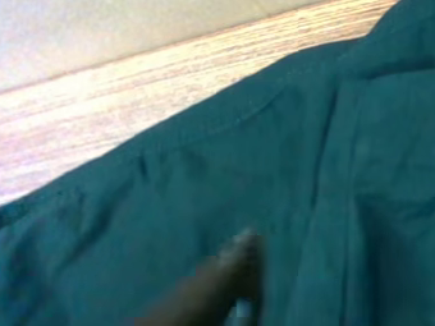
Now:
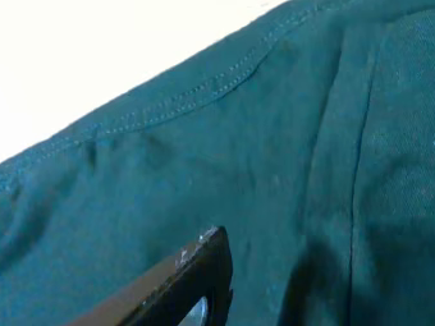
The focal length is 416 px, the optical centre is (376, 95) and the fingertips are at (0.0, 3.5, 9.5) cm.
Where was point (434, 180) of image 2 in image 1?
[390, 171]
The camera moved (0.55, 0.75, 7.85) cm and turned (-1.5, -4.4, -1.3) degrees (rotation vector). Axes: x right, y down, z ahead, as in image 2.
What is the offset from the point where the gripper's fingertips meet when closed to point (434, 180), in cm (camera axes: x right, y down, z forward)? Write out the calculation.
Match in image 1: (390, 171)
Lens distortion: small, but the shift is too small to rely on once the turn is undone
Depth: about 12.0 cm
Right of the camera = (x - centre x) * depth / focal length = (434 - 376) * 12.0 / 416 = 1.7 cm
Down from the camera = (y - centre y) * depth / focal length = (180 - 95) * 12.0 / 416 = 2.5 cm
Offset = (right, down, depth) - fingertips = (1.7, 2.5, 12.0) - (0.0, 3.5, 9.5) = (1.7, -1.0, 2.5) cm
Would closing now pinch that exact spot? no
